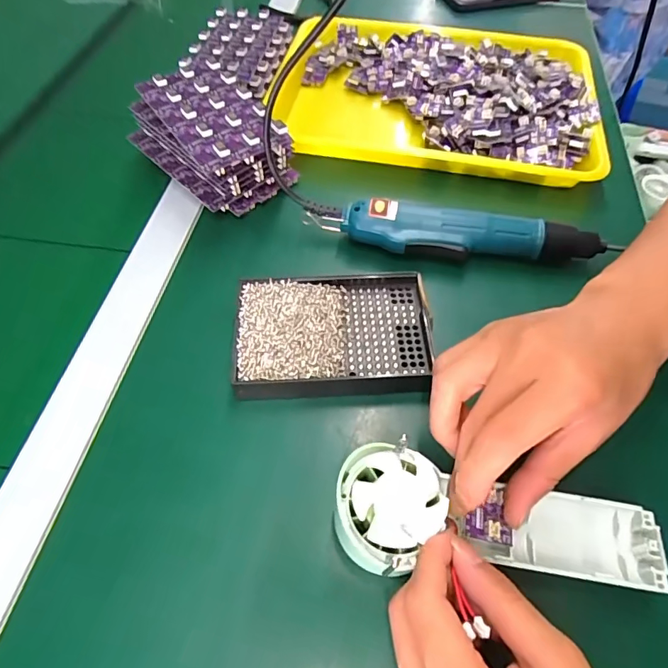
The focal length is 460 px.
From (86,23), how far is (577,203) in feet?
2.499

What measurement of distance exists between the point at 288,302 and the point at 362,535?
16.7cm

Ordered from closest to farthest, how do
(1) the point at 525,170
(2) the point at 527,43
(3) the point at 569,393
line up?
(3) the point at 569,393 → (1) the point at 525,170 → (2) the point at 527,43

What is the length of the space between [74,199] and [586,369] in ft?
3.182

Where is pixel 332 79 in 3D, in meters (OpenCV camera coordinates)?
(-0.002, -0.291, 0.531)

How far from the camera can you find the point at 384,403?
324 millimetres

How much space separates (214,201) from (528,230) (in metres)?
0.263

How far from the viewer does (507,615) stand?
20.4 centimetres

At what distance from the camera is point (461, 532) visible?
0.247 meters

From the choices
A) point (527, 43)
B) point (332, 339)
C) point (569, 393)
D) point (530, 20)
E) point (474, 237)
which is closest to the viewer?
point (569, 393)

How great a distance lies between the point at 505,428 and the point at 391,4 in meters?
0.675

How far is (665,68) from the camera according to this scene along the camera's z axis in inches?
68.63

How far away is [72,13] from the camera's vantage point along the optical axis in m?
0.701

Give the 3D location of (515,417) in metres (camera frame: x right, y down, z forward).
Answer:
(0.083, 0.038, 0.214)

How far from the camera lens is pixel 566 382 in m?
0.211

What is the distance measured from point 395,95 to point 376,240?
0.760ft

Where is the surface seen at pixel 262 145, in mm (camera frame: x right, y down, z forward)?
(-56, -149, 367)

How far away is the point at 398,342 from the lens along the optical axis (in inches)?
13.00

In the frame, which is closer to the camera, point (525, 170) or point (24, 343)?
point (525, 170)

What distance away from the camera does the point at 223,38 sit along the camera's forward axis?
507mm

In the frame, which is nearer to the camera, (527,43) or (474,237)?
(474,237)

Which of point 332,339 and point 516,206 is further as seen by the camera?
point 516,206

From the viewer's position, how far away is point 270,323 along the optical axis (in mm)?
326
